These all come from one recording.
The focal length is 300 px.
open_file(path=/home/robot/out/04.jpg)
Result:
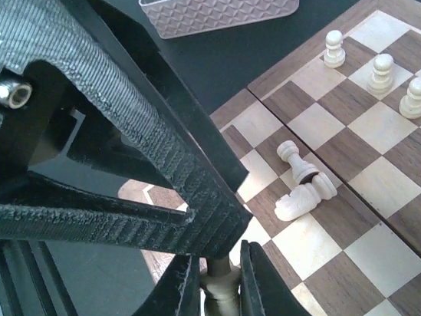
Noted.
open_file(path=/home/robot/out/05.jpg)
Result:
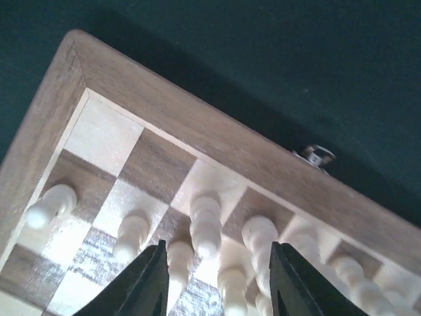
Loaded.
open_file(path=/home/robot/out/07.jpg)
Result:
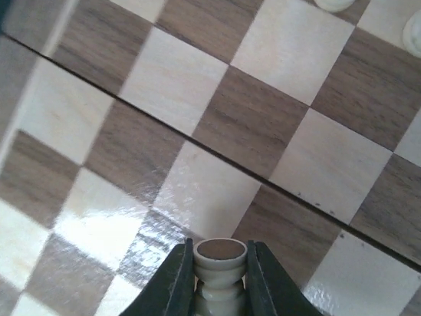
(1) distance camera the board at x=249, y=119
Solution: Somewhere near 103mm.
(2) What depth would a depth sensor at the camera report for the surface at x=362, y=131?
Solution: Estimated at 98mm.
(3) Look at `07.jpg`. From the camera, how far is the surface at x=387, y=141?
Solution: Approximately 97mm.
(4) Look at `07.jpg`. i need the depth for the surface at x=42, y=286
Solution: Roughly 120mm from the viewpoint.
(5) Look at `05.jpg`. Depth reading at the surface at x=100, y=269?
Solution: Approximately 164mm.
